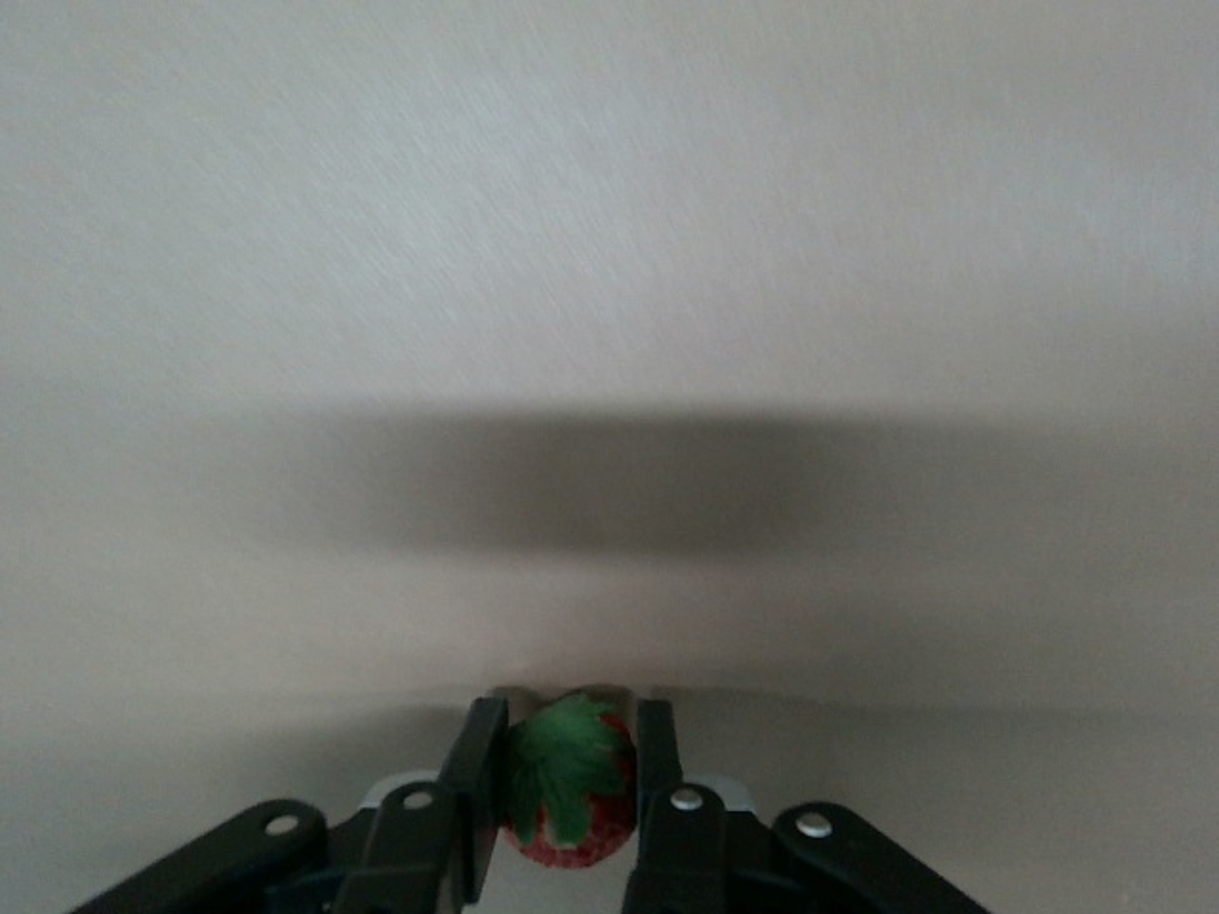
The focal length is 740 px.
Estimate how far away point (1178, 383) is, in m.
0.157
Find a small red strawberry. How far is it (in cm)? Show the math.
Pixel: (568, 785)
Edges: (568, 694), (568, 867)
Size in pixels = 867 - 694 = 173 px
True size ≈ 3.1 cm
Distance = focal length * true size / size in pixels = 740 * 3.1 / 173 = 13.3 cm
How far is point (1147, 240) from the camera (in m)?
0.151
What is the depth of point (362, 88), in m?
0.140
